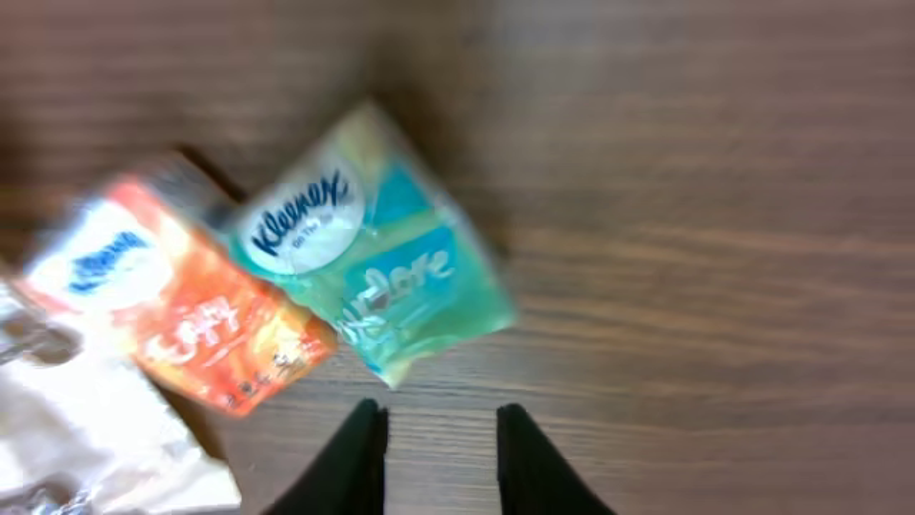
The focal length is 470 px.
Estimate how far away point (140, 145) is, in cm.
14.0
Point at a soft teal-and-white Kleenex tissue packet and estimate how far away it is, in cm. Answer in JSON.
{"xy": [353, 233], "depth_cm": 11.8}
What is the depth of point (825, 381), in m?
0.189
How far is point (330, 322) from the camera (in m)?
0.129
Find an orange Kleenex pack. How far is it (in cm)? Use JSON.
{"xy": [135, 279], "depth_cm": 13.0}
